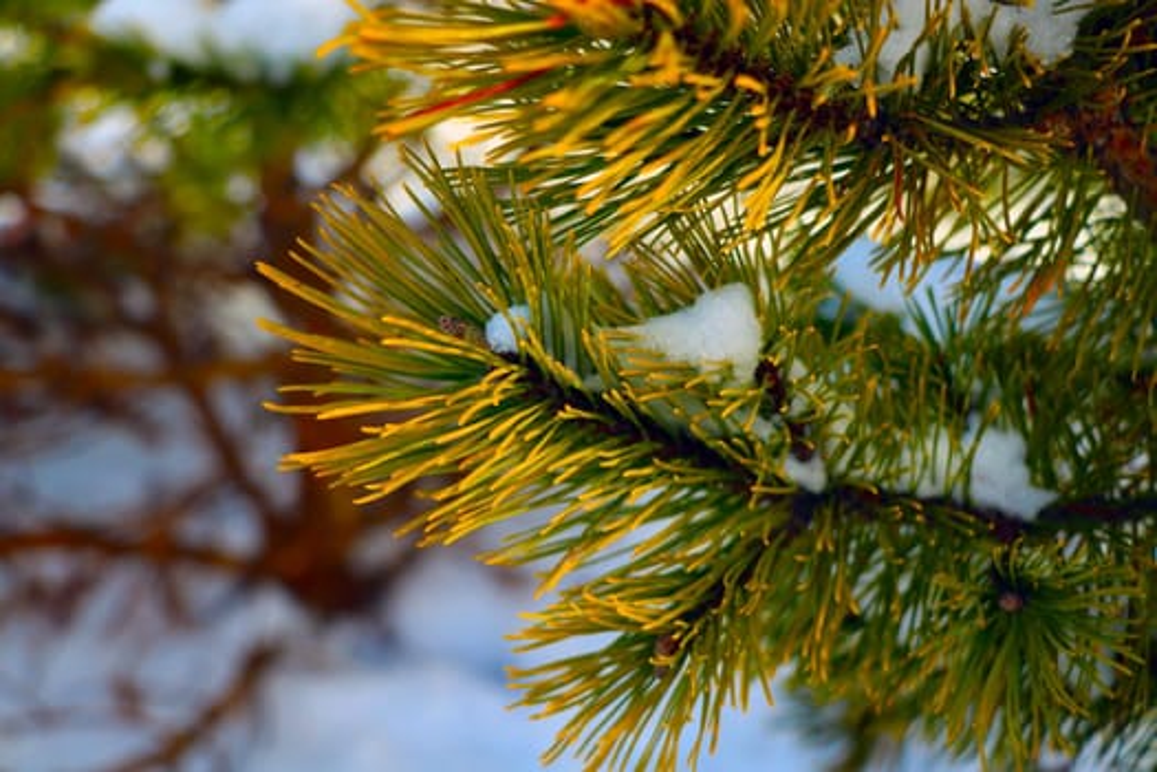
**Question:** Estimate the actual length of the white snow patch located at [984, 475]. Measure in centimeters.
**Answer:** About 4 cm

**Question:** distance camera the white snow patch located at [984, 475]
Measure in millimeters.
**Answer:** About 398 mm

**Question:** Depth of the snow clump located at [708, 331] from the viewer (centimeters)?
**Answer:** About 36 cm

